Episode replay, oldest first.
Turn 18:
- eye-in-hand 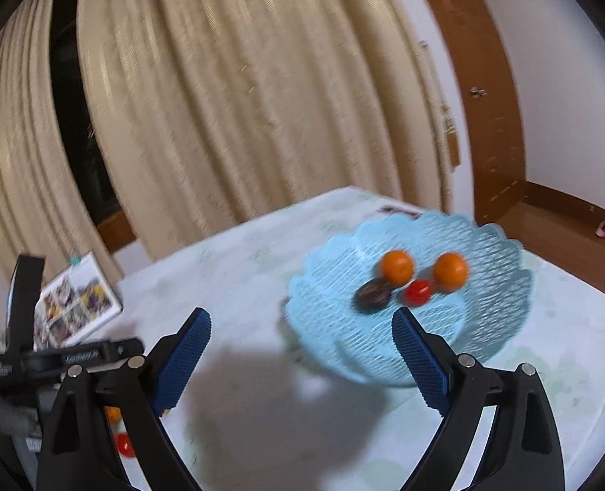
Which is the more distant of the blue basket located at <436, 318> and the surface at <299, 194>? Probably the surface at <299, 194>.
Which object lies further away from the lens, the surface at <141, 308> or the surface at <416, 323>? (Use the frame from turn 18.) The farther one is the surface at <141, 308>.
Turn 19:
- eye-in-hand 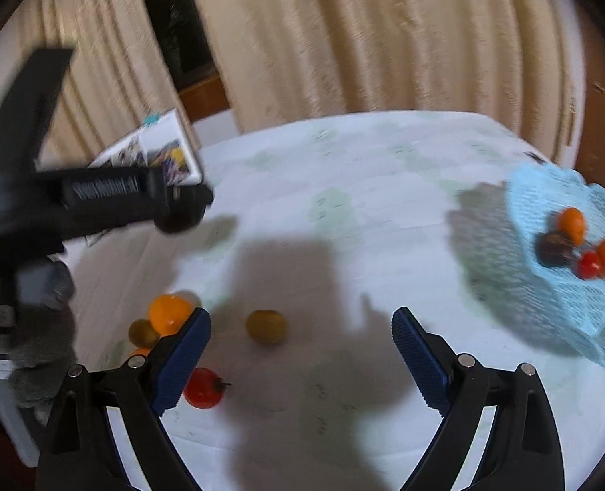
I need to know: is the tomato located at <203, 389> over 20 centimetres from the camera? No.
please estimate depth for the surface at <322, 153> It's about 35.3 centimetres away.
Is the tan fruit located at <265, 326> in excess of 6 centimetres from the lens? Yes.
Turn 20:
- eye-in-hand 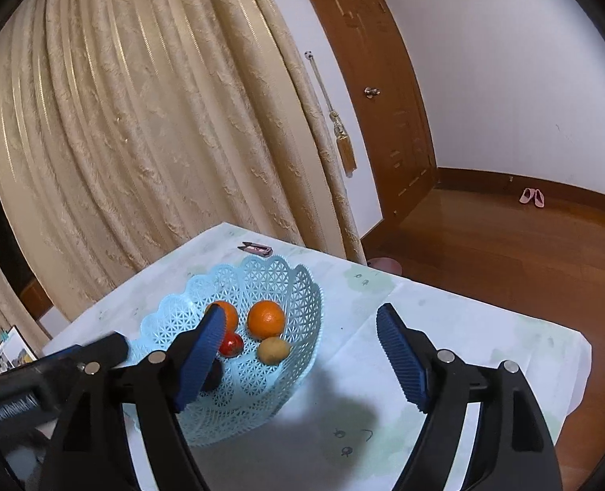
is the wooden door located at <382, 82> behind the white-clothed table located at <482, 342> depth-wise Yes.
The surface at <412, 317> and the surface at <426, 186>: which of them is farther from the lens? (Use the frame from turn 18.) The surface at <426, 186> is farther.
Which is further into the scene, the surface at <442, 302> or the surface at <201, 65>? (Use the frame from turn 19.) It would be the surface at <201, 65>.
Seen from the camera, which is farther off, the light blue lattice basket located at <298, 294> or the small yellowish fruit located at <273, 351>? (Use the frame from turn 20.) The light blue lattice basket is more distant.
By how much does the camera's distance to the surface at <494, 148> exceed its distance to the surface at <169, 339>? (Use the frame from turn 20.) 122.7 centimetres behind.
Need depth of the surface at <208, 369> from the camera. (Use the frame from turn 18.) Looks like 22.5 centimetres.
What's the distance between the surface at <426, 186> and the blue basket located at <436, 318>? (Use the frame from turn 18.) Around 82.0 centimetres, point to point.
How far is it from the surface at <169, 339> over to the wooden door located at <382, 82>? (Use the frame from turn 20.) ~179.1 centimetres
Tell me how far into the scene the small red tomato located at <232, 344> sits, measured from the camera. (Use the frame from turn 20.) Roughly 20.9 centimetres.
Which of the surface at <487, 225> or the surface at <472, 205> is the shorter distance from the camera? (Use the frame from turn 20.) That's the surface at <487, 225>.
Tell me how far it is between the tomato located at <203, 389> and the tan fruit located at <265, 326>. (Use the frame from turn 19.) I'd say 6.0 centimetres.
